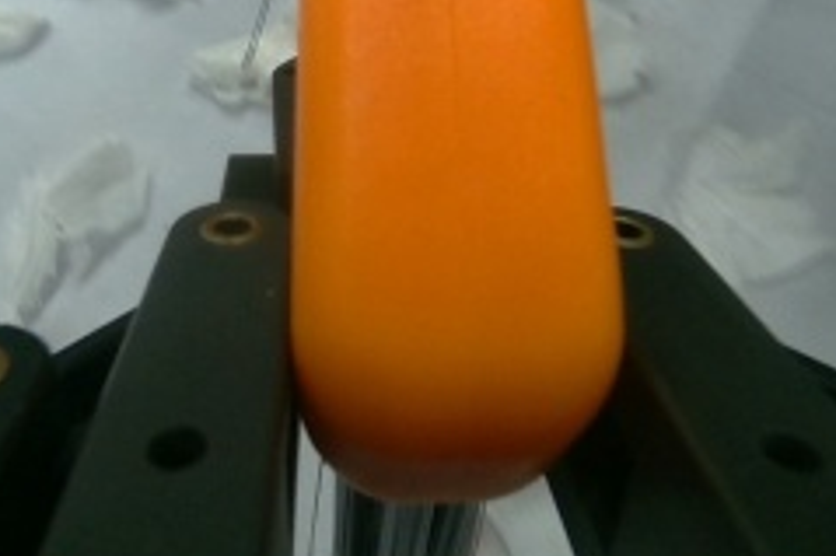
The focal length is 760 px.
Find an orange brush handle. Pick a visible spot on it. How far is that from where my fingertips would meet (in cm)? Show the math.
Where the fingertips would meet: at (366, 156), depth ≈ 10.8 cm
Orange brush handle: at (452, 267), depth ≈ 6.6 cm
Ahead = object depth - fingertip depth = 6.6 - 10.8 = -4.2 cm
Right of the fingertips ≈ 0.6 cm
Down from the fingertips ≈ 1.1 cm
Total distance = sqrt(ahead^2 + right^2 + down^2) = sqrt((-4.2)^2 + 0.6^2 + 1.1^2) = 4.4 cm
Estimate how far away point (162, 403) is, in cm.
6.0
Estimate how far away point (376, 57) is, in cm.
7.3
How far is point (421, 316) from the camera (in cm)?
6.5
